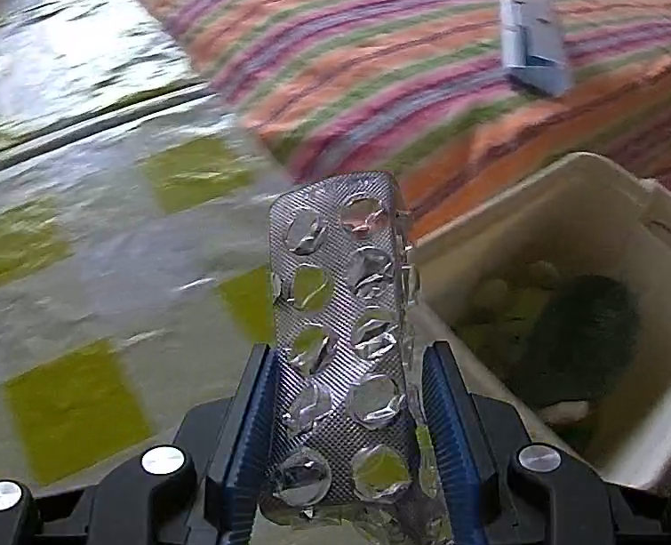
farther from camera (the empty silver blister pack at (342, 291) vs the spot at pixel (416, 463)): The empty silver blister pack at (342, 291).
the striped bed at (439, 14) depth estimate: 18.2 inches.
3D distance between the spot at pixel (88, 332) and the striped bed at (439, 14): 16.2 inches.
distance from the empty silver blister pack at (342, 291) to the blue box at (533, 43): 14.1 inches.
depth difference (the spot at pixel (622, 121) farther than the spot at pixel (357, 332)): 12.3 inches.
